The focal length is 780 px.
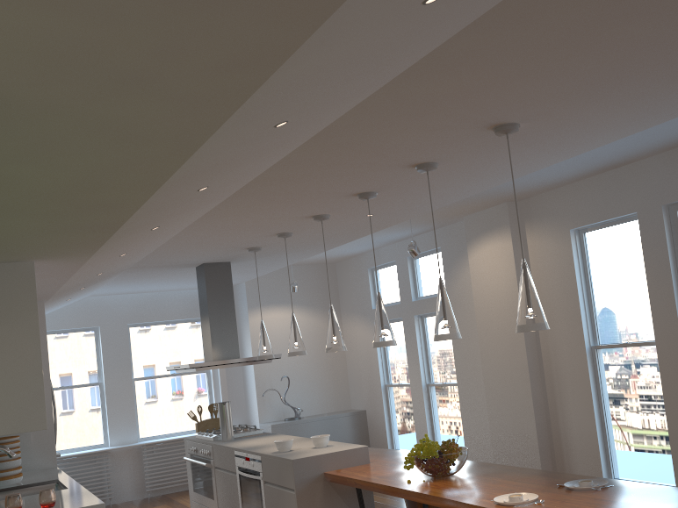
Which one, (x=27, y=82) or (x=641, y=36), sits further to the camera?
(x=641, y=36)

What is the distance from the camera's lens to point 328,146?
149 inches

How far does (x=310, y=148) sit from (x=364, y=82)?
1091 mm

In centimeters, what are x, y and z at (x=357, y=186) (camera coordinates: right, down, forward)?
(11, -41, 477)

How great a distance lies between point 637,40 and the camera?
9.08ft

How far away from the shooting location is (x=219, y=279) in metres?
7.64

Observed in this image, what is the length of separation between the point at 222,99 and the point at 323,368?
834 cm

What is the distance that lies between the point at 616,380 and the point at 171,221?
3.78 metres

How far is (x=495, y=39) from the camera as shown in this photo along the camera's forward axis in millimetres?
2615

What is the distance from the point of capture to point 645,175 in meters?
5.76

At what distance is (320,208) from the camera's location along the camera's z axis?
17.6 ft

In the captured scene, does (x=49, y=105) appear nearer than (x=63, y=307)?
Yes

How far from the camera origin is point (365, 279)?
9825 mm

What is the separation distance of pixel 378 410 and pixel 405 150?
618cm

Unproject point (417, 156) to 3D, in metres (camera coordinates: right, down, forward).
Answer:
(0.42, -0.52, 4.16)

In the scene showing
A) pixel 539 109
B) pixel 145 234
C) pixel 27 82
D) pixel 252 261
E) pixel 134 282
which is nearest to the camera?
pixel 27 82

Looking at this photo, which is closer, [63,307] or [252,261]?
[252,261]

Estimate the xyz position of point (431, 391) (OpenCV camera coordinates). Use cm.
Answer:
(104, 155, 869)

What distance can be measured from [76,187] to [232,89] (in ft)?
3.74

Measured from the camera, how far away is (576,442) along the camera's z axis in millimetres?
6525

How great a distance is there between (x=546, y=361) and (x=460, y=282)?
1444 mm

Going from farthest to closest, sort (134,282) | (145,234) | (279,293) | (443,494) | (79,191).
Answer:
(279,293)
(134,282)
(145,234)
(443,494)
(79,191)

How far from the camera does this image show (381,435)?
9628 millimetres
